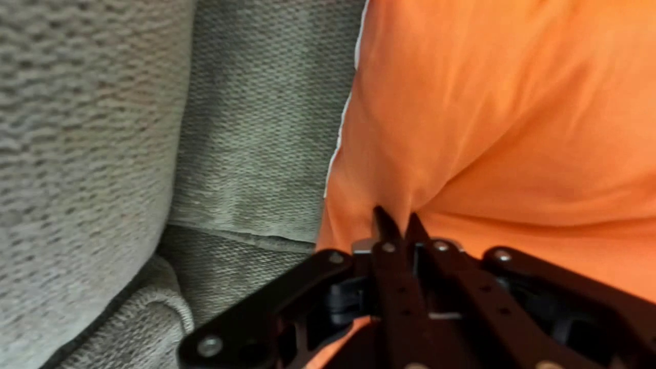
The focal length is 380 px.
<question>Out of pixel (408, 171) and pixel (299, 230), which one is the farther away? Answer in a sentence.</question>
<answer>Pixel (299, 230) is the farther one.</answer>
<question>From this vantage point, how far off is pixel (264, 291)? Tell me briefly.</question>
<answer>Maybe 106 millimetres.</answer>
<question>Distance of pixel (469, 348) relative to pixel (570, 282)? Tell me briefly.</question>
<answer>About 44 millimetres.</answer>
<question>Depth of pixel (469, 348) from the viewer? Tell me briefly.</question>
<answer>Approximately 87 millimetres.</answer>
